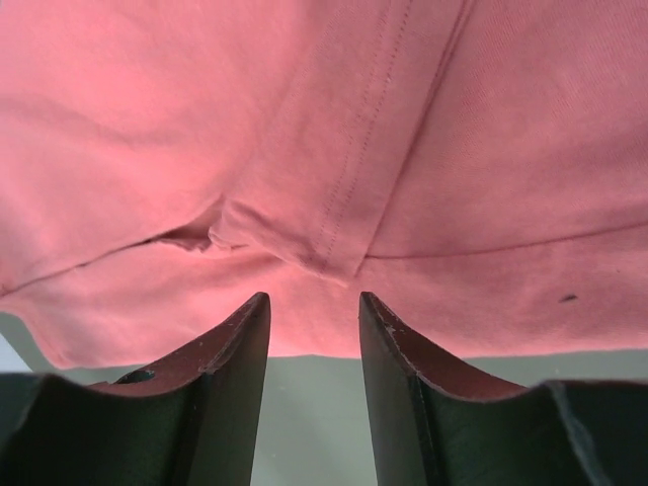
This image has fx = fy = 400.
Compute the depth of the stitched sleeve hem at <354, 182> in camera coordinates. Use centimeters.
About 16.0 cm
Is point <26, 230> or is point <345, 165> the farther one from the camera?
Point <26, 230>
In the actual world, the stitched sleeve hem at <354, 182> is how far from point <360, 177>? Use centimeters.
About 0.3 cm
